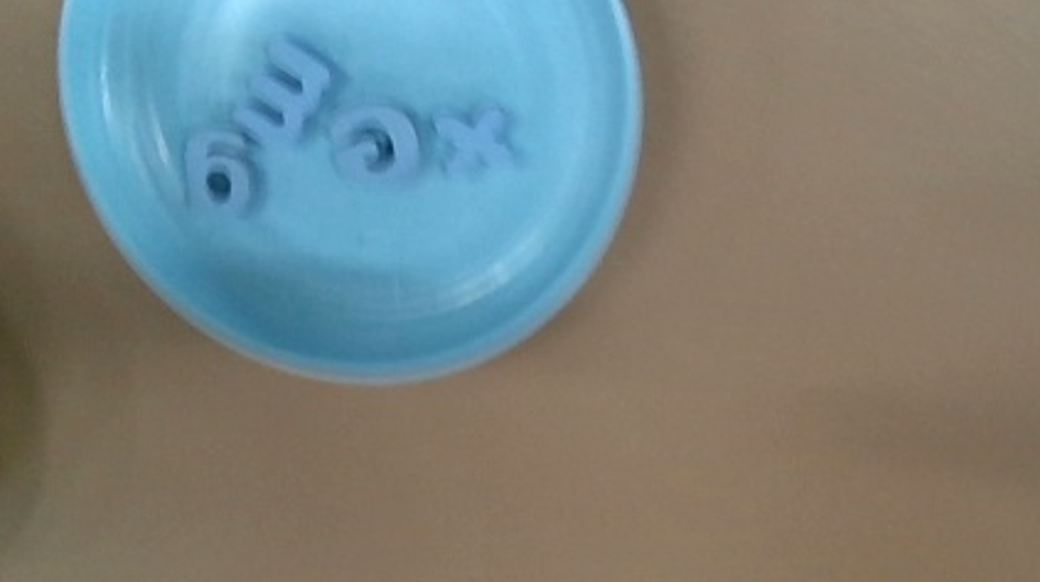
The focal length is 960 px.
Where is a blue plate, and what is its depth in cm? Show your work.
Pixel: (352, 65)
Edges: (62, 84), (638, 84)
Apparent size = 638 - 62 = 576 px
Physical size ≈ 19.5 cm
Distance = focal length * physical size / apparent size = 960 * 19.5 / 576 = 32.5 cm
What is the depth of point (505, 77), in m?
0.34
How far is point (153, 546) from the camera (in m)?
0.41
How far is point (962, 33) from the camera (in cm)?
33.1
